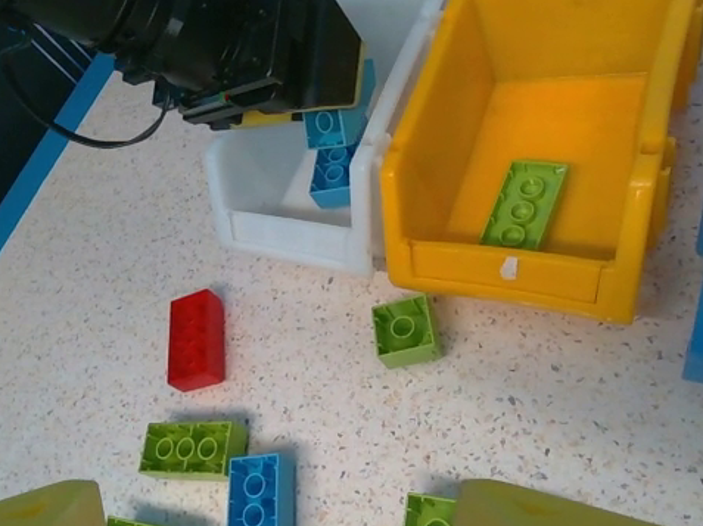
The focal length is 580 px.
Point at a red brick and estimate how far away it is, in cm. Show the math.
Location: (196, 338)
Edge pixels: (196, 292), (196, 389)
Apparent span = 389 − 292 = 97 px
True span ≈ 6.7 cm
Distance = focal length × true span ÷ apparent span = 580 × 6.7 ÷ 97 = 40.1 cm
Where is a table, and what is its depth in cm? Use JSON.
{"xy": [621, 407], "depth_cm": 26.5}
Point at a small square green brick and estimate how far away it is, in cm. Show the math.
Location: (404, 329)
Edge pixels: (399, 299), (411, 365)
Apparent span = √((411 − 399)² + (365 − 299)²) = 67 px
True span ≈ 3.6 cm
Distance = focal length × true span ÷ apparent span = 580 × 3.6 ÷ 67 = 31.2 cm
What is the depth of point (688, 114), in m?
0.312
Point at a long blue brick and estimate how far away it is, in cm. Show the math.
Location: (258, 514)
Edge pixels: (227, 517), (294, 517)
Apparent span = 294 − 227 = 67 px
True span ≈ 3.6 cm
Distance = focal length × true span ÷ apparent span = 580 × 3.6 ÷ 67 = 31.2 cm
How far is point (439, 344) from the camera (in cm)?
32.2
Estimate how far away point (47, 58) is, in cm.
68.3
